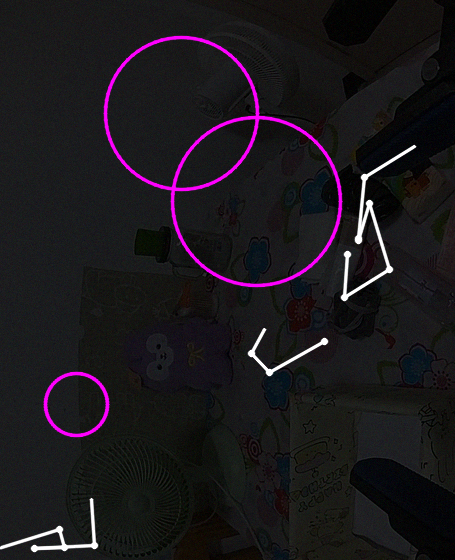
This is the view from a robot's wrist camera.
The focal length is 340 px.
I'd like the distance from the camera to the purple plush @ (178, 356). 61.8 cm
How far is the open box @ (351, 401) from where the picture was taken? 23.7 cm
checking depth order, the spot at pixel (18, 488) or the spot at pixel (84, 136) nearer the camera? the spot at pixel (18, 488)
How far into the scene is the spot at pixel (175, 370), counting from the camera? 61.8 cm
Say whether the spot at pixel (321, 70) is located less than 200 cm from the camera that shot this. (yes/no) yes
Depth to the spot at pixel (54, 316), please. 64.1 cm
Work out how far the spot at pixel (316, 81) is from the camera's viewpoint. 118.7 cm
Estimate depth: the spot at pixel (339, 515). 28.7 cm
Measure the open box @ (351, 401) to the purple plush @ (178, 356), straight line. 42.9 cm
